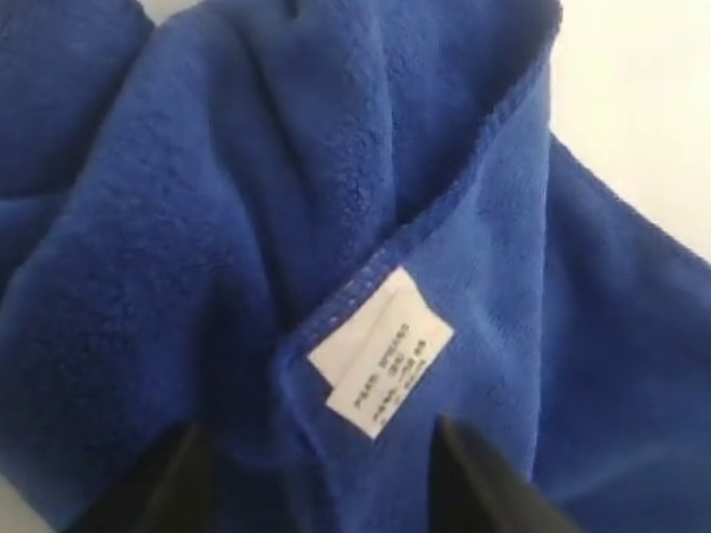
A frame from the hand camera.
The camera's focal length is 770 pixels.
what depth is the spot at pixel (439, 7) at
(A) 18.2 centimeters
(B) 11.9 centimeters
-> (A) 18.2 centimeters
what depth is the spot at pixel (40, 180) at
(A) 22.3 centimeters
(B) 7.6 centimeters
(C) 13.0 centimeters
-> (C) 13.0 centimeters
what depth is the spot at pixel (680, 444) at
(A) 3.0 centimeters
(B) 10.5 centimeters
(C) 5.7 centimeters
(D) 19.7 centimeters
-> (D) 19.7 centimeters
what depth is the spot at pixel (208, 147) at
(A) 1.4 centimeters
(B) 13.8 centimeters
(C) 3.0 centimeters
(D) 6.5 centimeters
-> (B) 13.8 centimeters
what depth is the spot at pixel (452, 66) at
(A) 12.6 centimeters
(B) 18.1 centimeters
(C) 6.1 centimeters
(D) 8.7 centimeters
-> (B) 18.1 centimeters
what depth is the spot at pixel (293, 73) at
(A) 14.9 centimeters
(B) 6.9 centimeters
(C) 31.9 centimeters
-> (A) 14.9 centimeters
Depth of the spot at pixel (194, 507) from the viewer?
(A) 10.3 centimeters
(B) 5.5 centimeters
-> (A) 10.3 centimeters
